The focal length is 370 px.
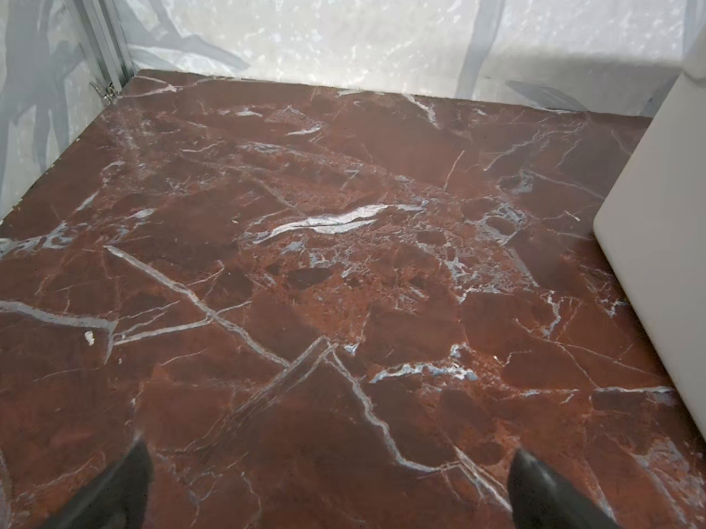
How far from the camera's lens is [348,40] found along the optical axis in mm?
387

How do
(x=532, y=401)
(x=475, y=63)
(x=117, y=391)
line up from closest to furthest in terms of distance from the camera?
1. (x=117, y=391)
2. (x=532, y=401)
3. (x=475, y=63)

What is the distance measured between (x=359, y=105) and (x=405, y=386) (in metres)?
0.267

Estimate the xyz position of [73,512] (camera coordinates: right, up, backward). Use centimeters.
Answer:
(-5.5, -4.6, -6.8)

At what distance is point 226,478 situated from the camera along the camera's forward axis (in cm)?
15.4

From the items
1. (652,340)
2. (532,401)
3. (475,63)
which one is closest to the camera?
(532,401)

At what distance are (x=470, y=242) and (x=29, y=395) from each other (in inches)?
10.26

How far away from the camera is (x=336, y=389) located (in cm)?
18.4

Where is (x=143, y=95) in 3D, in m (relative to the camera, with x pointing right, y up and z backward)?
(-0.201, 0.151, -0.337)

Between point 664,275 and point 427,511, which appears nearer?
point 427,511

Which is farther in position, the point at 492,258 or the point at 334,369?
the point at 492,258

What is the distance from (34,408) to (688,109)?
0.346 meters

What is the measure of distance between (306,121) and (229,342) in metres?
0.215

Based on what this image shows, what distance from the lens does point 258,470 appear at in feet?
0.515

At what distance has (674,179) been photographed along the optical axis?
20.4 centimetres

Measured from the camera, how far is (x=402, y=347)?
20.1 cm

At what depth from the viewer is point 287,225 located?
0.250m

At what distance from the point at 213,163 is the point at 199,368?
0.540 ft

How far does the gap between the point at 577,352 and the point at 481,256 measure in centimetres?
7.4

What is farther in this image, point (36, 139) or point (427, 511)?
point (36, 139)

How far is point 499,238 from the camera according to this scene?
26.2 centimetres

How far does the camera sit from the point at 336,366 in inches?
7.51

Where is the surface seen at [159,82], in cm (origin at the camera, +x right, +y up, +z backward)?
(-19.6, 17.1, -35.5)
